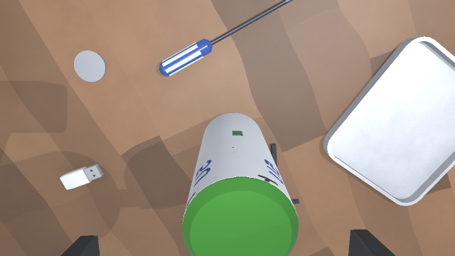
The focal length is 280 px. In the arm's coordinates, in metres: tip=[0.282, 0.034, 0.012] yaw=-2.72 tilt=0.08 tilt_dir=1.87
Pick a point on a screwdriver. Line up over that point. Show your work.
Screwdriver: pixel (205, 46)
Spot straight below the gripper: (225, 220)
Offset right in the image ≈ -0.014 m
Offset up in the image ≈ 0.073 m
Image right, in the arm's axes = (cos(yaw), sin(yaw)) = (cos(-2.72), sin(-2.72)) = (-0.912, -0.409)
Image up, in the arm's axes = (-sin(yaw), cos(yaw)) = (0.409, -0.912)
Move = offset right × image right + offset up × image up = -0.014 × (-0.912, -0.409) + 0.073 × (0.409, -0.912) = (0.043, -0.061) m
Target = tip + move = (0.282, 0.034) + (0.043, -0.061) = (0.325, -0.027) m
Length of the move = √(0.043² + (-0.061)²) = 0.075 m
Lined up to begin with (within 0.02 m)? 0.075 ≥ 0.02, so no
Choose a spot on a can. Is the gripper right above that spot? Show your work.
Can: pixel (237, 195)
Spot straight below the gripper: (225, 220)
Offset right in the image ≈ 0.005 m
Offset up in the image ≈ 0.012 m
Image right, in the arm's axes = (cos(yaw), sin(yaw)) = (cos(-2.72), sin(-2.72)) = (-0.912, -0.409)
Image up, in the arm's axes = (-sin(yaw), cos(yaw)) = (0.409, -0.912)
Move = offset right × image right + offset up × image up = 0.005 × (-0.912, -0.409) + 0.012 × (0.409, -0.912) = (0.000, -0.013) m
Target = tip + move = (0.282, 0.034) + (0.000, -0.013) = (0.282, 0.021) m
Length of the move = √(0.000² + (-0.013)²) = 0.013 m
Lined up (within 0.02 m)? 0.013 < 0.02, so yes
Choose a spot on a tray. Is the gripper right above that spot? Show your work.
Tray: pixel (401, 124)
Spot straight below the gripper: (225, 220)
Offset right in the image ≈ 0.156 m
Offset up in the image ≈ 0.006 m
Image right, in the arm's axes = (cos(yaw), sin(yaw)) = (cos(-2.72), sin(-2.72)) = (-0.912, -0.409)
Image up, in the arm's axes = (-sin(yaw), cos(yaw)) = (0.409, -0.912)
Move = offset right × image right + offset up × image up = 0.156 × (-0.912, -0.409) + 0.006 × (0.409, -0.912) = (-0.140, -0.069) m
Target = tip + move = (0.282, 0.034) + (-0.140, -0.069) = (0.142, -0.035) m
Length of the move = √((-0.140)² + (-0.069)²) = 0.156 m
Lined up (within 0.02 m)? 0.156 ≥ 0.02, so no
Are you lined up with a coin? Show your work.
Coin: pixel (89, 66)
Spot straight below the gripper: (225, 220)
Offset right in the image ≈ -0.112 m
Offset up in the image ≈ 0.058 m
Image right, in the arm's axes = (cos(yaw), sin(yaw)) = (cos(-2.72), sin(-2.72)) = (-0.912, -0.409)
Image up, in the arm's axes = (-sin(yaw), cos(yaw)) = (0.409, -0.912)
Move = offset right × image right + offset up × image up = -0.112 × (-0.912, -0.409) + 0.058 × (0.409, -0.912) = (0.126, -0.007) m
Target = tip + move = (0.282, 0.034) + (0.126, -0.007) = (0.408, 0.027) m
Length of the move = √(0.126² + (-0.007)²) = 0.126 m
Lined up (within 0.02 m)? 0.126 ≥ 0.02, so no
